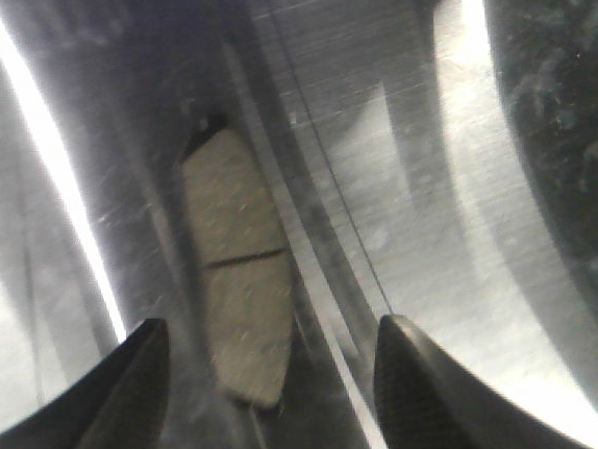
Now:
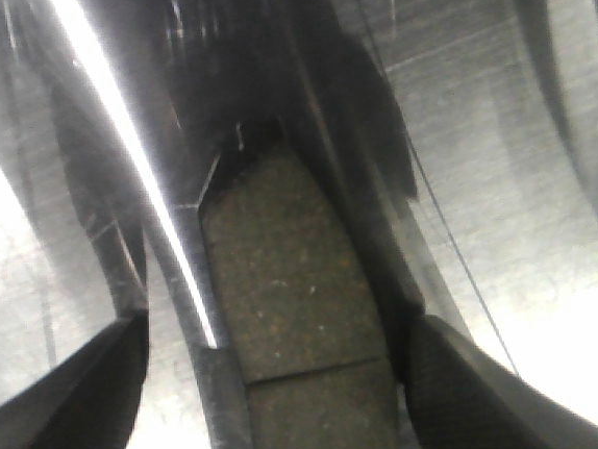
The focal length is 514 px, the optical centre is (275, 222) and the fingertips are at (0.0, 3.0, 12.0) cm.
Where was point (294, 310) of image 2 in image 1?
[231, 220]
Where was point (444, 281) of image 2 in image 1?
[327, 215]
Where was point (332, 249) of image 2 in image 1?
[254, 183]
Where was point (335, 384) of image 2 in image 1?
[255, 267]
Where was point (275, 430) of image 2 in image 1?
[218, 296]
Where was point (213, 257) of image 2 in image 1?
[185, 186]
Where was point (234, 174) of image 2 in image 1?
[200, 140]
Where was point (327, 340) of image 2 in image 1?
[251, 238]
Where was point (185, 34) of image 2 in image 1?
[179, 68]
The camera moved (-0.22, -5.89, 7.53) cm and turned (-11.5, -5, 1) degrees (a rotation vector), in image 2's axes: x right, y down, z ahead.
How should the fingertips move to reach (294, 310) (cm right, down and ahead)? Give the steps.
Same point in image 1: (231, 220)
Lens distortion: small
With the camera's turn undone = (231, 220) rotated by (11.5, 5, -1) degrees = (275, 116)
Parallax in y = 116 − 310 = -194 px
Pixels from centre = 116 − 222 = -106 px
Depth = (focal length × move down − pixels from centre × move ahead) / parallax = (514 × (-5.89) − (-106) × 7.53) / (-194) = (-3027.46 − (-798.18)) / (-194) = -2229.28 / (-194) = 11.5 cm
Right of the camera = (x − centre x) × depth / focal length = (294 − 275) × 11.5 / 514 = 0.4 cm
Down from the camera = (y − centre y) × depth / focal length = (310 − 222) × 11.5 / 514 = 2.0 cm
Offset = (right, down, depth) − fingertips = (0.4, 2.0, 11.5) − (0.0, 3.0, 12.0) = (0.4, -1.0, -0.5) cm
Between the fingers? maybe
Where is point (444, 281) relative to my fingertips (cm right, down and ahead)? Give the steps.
Same point in image 1: (327, 215)
Lens distortion: small
With the camera's turn undone = (327, 215) rotated by (11.5, 5, -1) degrees = (374, 108)
Parallax in y = 108 − 281 = -173 px
Pixels from centre = 108 − 222 = -114 px
Depth = (focal length × move down − pixels from centre × move ahead) / parallax = (514 × (-5.89) − (-114) × 7.53) / (-173) = (-3027.46 − (-858.42)) / (-173) = -2169.04 / (-173) = 12.5 cm
Right of the camera = (x − centre x) × depth / focal length = (444 − 275) × 12.5 / 514 = 4.1 cm
Down from the camera = (y − centre y) × depth / focal length = (281 − 222) × 12.5 / 514 = 1.4 cm
Offset = (right, down, depth) − fingertips = (4.1, 1.4, 12.5) − (0.0, 3.0, 12.0) = (4.1, -1.6, 0.5) cm
Between the fingers? maybe
